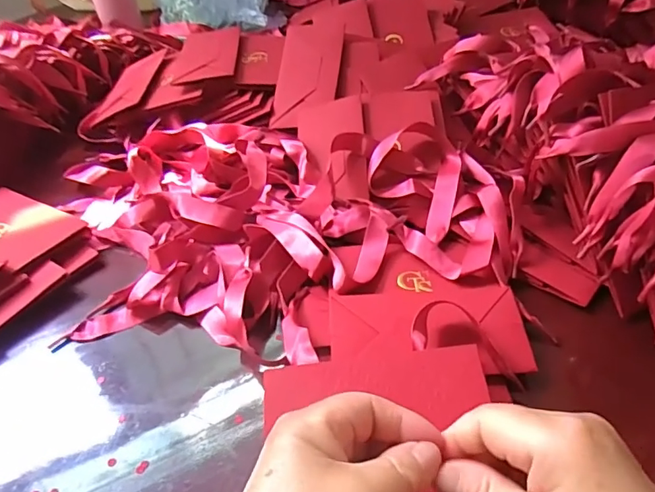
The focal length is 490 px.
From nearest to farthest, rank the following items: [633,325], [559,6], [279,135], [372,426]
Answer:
1. [372,426]
2. [633,325]
3. [279,135]
4. [559,6]

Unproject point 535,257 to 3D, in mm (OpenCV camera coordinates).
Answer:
(178, 10, 402)

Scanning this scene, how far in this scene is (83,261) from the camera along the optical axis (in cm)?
45.5

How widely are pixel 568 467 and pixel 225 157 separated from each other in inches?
17.41

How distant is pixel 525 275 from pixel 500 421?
20.8 cm

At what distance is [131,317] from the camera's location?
40.8 cm

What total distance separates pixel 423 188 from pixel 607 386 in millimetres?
222

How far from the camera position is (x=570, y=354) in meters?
0.37

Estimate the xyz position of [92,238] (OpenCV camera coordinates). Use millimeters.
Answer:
(-222, -7, 486)

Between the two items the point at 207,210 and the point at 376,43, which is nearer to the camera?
the point at 207,210

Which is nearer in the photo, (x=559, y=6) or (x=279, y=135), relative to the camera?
(x=279, y=135)

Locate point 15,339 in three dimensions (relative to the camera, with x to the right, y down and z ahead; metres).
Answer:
(-0.250, 0.076, 0.415)

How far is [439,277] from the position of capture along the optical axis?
1.284 ft

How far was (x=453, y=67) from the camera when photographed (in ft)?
1.69

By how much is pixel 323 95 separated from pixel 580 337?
1.171ft

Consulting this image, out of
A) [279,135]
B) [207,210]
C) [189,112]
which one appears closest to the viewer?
[207,210]

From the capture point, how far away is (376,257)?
1.335 ft

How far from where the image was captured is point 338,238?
17.82 inches

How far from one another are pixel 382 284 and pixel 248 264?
10.8 centimetres

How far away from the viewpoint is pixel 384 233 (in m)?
0.42

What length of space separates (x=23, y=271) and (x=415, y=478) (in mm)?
372

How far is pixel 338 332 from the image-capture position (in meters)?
0.35

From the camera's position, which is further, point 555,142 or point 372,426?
point 555,142
